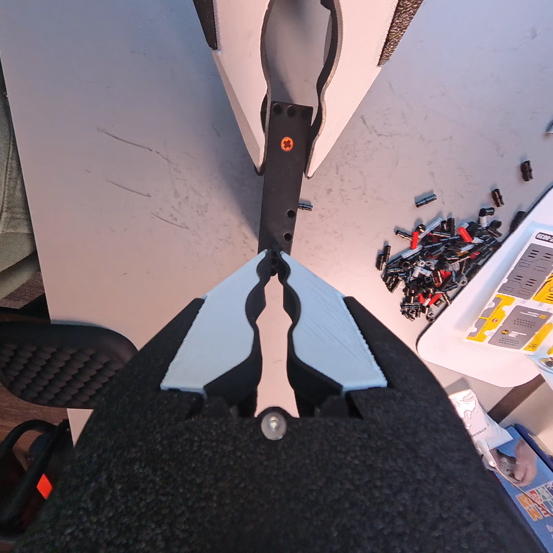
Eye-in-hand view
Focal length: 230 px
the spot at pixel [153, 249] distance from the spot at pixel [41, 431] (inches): 44.7
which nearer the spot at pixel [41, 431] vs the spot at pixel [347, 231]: spot at pixel [347, 231]
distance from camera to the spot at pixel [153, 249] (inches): 9.0
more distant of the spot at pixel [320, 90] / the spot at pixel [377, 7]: spot at pixel [320, 90]
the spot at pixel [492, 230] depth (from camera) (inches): 8.3
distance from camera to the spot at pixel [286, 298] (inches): 4.2
